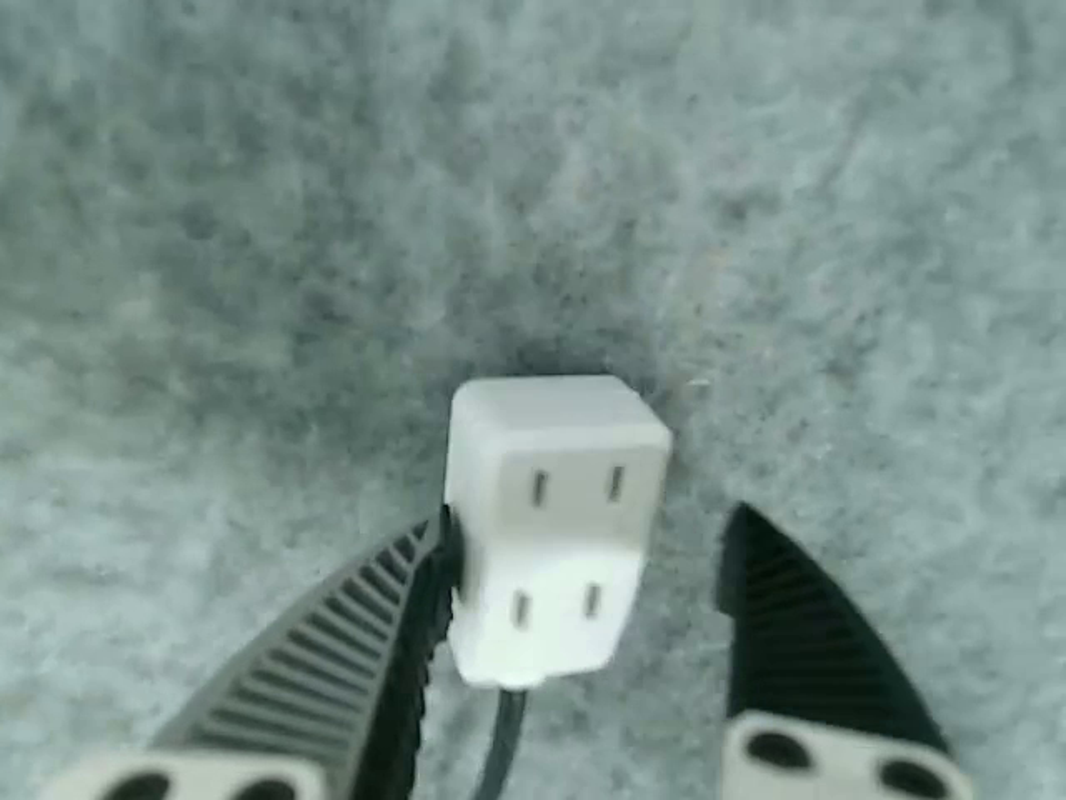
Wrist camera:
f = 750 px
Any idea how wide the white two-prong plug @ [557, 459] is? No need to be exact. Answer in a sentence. The true width of the white two-prong plug @ [557, 459] is 3 centimeters.
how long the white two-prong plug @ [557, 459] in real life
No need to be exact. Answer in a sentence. Taking its longest dimension, the white two-prong plug @ [557, 459] measures about 5 centimeters.
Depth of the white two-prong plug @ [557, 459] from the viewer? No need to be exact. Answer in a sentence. Measured from the camera, the white two-prong plug @ [557, 459] is 11 centimeters away.
